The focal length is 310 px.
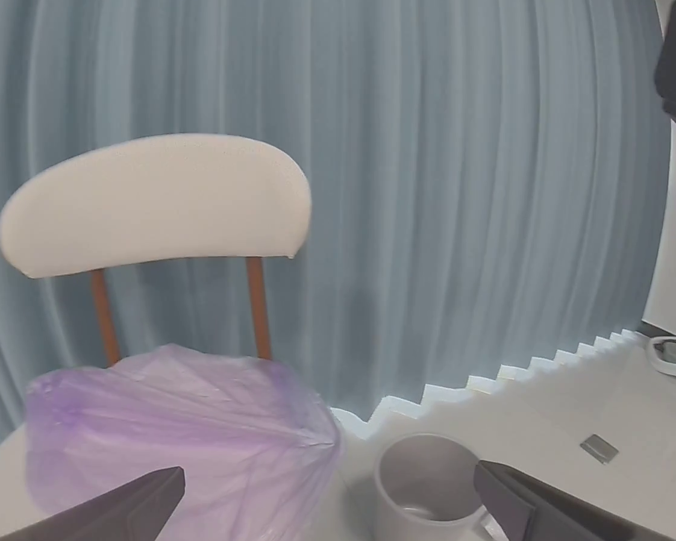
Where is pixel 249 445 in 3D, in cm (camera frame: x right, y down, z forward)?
(-9.3, 18.3, 28.7)

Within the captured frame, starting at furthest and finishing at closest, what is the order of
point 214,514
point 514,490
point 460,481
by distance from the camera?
point 460,481, point 214,514, point 514,490

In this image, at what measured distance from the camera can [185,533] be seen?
18.1 centimetres

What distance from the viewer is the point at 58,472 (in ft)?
0.64

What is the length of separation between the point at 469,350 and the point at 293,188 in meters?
0.91

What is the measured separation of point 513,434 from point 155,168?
46.62 inches

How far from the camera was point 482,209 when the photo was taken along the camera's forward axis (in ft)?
3.10

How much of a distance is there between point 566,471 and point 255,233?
1053 mm

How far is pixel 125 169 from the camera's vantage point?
0.41 metres

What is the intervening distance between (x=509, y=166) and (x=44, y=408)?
123.2 cm

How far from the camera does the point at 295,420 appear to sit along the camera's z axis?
0.34 m

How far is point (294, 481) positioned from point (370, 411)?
2.364 ft

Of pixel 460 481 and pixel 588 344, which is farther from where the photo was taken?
pixel 588 344

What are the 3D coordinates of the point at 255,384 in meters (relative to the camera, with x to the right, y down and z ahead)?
(-0.116, 0.157, 0.406)

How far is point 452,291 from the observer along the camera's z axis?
1.02 meters

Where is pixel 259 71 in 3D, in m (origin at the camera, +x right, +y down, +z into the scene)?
(-0.168, -0.447, 0.631)

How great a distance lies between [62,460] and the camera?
20.8cm

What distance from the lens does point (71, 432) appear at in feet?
0.79

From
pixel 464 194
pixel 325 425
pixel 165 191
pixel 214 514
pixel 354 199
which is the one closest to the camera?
pixel 214 514

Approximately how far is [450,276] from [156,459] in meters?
0.96

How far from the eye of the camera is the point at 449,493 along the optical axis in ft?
1.87

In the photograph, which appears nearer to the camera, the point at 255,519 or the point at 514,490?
the point at 514,490

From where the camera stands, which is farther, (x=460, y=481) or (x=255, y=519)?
(x=460, y=481)
